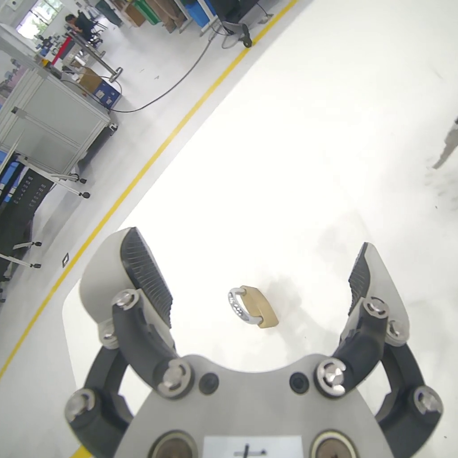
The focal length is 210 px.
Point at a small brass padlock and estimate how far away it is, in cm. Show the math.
Pixel: (261, 314)
Endpoints: (236, 288), (268, 327)
Size in the image = sqrt((268 - 236)**2 + (327 - 288)**2) = 50 px
Physical size ~ 4.9 cm
Distance from the camera = focal length * physical size / size in the image = 210 * 4.9 / 50 = 20.6 cm
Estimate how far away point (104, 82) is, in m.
2.719
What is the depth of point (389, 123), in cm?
22.6
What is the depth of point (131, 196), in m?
1.824
